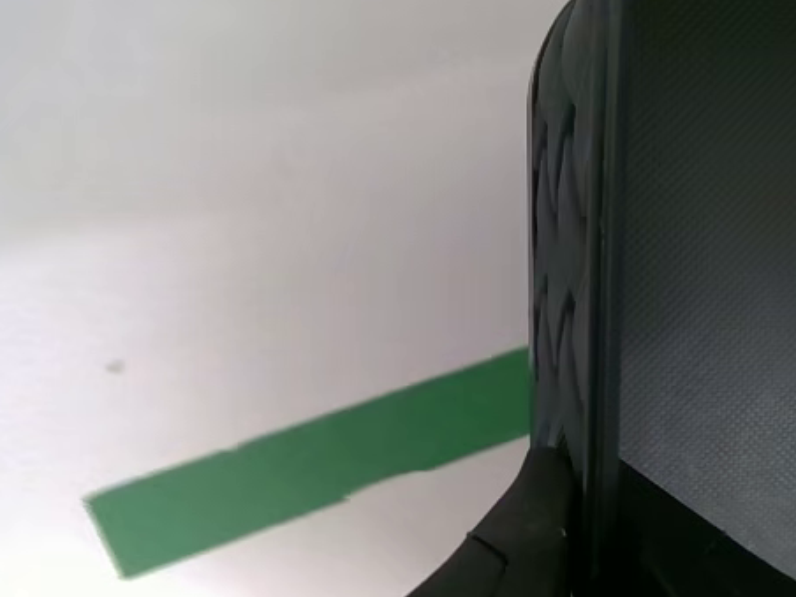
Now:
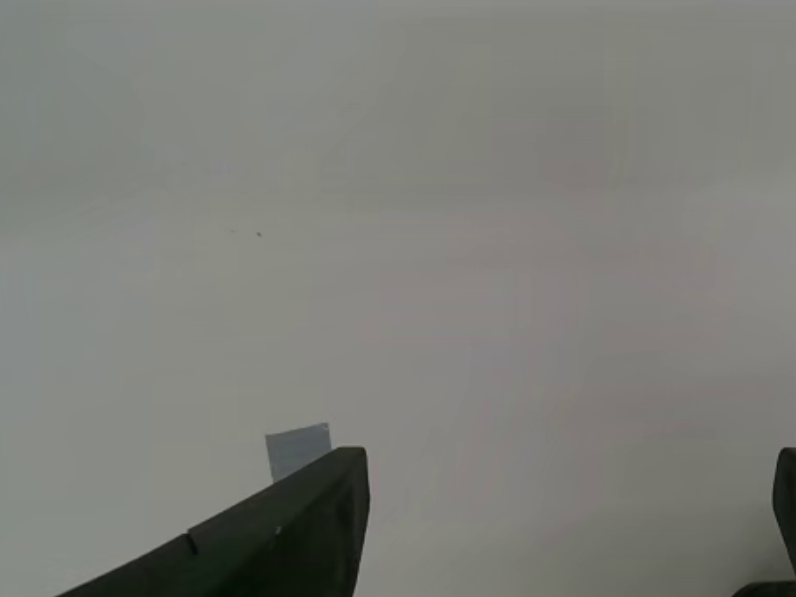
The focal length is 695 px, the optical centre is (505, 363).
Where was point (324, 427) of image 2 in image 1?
out of view
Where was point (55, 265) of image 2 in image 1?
out of view
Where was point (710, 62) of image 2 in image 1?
out of view
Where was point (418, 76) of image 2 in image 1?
out of view
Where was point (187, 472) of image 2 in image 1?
out of view
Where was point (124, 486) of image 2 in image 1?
out of view
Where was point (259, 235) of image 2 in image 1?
out of view
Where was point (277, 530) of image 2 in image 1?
on the gripper
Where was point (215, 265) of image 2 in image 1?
out of view
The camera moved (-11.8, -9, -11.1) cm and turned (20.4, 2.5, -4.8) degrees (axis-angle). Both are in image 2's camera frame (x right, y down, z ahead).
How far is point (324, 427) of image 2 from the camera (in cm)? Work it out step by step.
Match in image 1: out of view, so can't triangulate
Depth ≈ 25.7 cm
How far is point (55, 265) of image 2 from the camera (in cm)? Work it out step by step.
Match in image 1: out of view, so can't triangulate
Depth ≈ 23.9 cm
